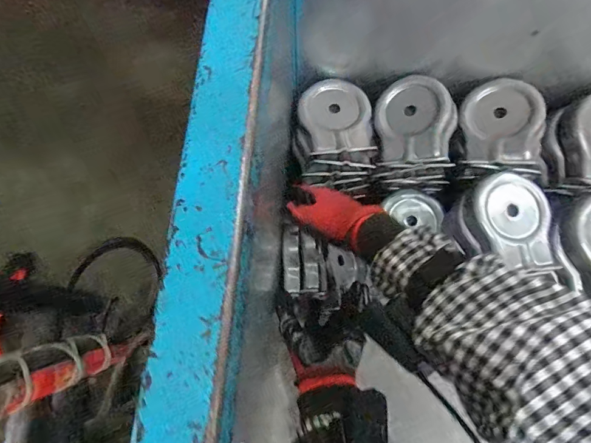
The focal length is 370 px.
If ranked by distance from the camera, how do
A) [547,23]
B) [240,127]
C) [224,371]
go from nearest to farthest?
[224,371] < [240,127] < [547,23]

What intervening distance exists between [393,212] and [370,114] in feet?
0.467

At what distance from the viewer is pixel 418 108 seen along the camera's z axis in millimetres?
493

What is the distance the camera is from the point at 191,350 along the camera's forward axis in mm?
177

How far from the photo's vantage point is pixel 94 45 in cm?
189.9

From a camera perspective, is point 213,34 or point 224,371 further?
point 213,34

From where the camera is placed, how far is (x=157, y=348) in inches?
6.98

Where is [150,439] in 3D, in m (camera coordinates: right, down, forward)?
(-0.065, 0.098, 0.167)

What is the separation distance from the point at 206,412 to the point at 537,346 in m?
0.186

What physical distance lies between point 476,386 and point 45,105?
7.131ft

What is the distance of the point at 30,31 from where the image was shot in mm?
1856

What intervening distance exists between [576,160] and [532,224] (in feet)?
0.411

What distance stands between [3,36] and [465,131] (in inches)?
90.10

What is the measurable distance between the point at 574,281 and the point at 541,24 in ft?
1.110

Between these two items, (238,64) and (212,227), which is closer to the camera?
(212,227)

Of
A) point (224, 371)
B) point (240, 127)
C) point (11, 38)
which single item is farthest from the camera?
point (11, 38)

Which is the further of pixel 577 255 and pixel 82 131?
pixel 82 131

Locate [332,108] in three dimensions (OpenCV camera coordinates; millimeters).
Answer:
(50, -154, 506)

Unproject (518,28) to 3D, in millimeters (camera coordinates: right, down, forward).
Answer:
(299, -260, 500)

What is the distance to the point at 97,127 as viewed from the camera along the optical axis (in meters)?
2.027

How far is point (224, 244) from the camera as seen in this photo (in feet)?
0.629

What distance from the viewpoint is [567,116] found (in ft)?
1.620

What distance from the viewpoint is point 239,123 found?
212mm
